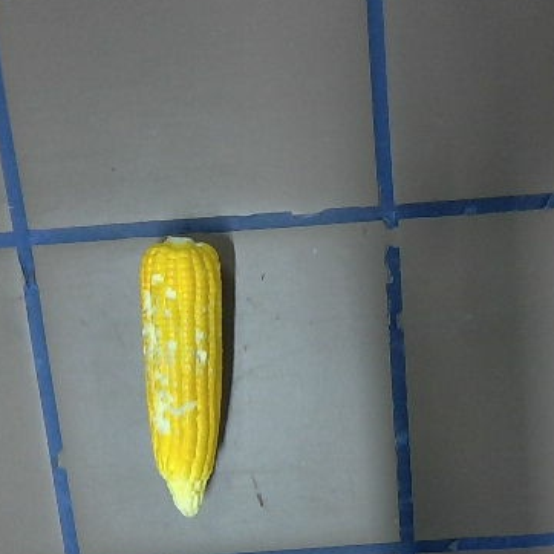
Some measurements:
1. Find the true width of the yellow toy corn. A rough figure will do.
2 inches
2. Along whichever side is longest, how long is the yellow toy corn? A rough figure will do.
7 inches
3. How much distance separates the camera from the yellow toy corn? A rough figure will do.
17 inches
